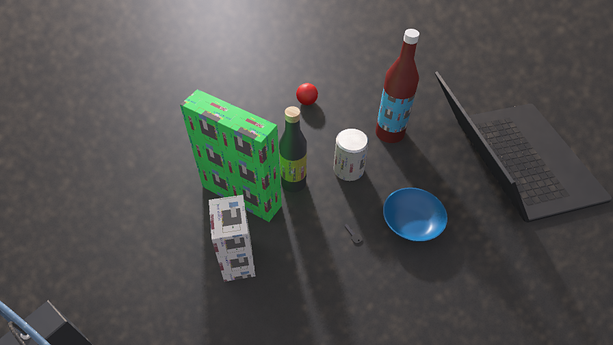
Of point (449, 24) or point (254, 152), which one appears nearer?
point (254, 152)

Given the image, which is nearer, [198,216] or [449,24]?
[198,216]

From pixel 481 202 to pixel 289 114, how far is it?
0.502 meters

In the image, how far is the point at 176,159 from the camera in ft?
3.698

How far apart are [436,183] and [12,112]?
44.23 inches

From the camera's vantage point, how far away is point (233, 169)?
0.933 meters

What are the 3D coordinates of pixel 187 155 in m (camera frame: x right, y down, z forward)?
(-0.296, -0.043, 1.136)

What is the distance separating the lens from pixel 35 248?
3.174 ft

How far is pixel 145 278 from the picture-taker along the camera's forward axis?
0.928 metres

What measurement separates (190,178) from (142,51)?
0.538m

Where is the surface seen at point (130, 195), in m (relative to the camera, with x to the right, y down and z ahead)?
(-0.409, 0.053, 1.057)

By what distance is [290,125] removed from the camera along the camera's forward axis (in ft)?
3.007

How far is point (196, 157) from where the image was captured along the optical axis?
0.986m

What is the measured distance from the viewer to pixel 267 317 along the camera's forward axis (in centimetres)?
88.0

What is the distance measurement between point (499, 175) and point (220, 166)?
1.950 feet

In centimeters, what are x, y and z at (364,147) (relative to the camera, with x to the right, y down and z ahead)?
(13.0, -5.6, 101.3)

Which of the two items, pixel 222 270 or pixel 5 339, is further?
pixel 222 270

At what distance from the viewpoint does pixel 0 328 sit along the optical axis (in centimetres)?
86.1

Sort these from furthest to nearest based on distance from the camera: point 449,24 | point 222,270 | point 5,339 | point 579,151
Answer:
point 449,24, point 579,151, point 222,270, point 5,339

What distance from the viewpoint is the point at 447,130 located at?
3.934 ft

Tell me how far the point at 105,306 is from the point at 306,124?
0.637 meters

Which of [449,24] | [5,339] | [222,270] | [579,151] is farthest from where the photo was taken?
[449,24]

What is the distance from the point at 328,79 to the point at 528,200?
62.3 cm
